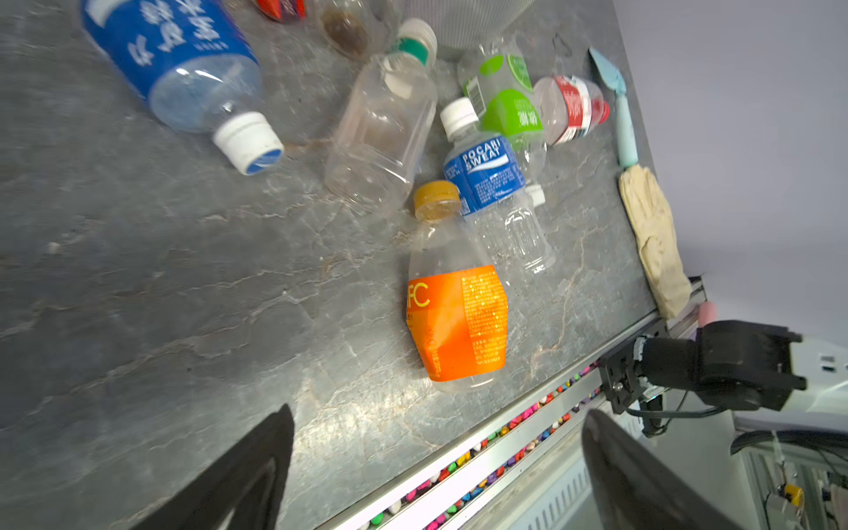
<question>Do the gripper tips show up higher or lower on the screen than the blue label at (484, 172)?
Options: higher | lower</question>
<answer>lower</answer>
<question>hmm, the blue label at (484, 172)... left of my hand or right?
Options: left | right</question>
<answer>right</answer>
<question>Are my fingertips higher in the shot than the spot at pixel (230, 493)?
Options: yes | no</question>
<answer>yes</answer>
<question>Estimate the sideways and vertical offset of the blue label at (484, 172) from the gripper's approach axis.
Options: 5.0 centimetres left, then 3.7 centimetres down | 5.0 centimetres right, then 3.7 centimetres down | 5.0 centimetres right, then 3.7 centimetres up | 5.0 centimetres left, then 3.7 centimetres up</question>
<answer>5.0 centimetres right, then 3.7 centimetres up</answer>
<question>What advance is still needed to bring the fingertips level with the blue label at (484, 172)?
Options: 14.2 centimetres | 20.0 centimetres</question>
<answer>20.0 centimetres</answer>
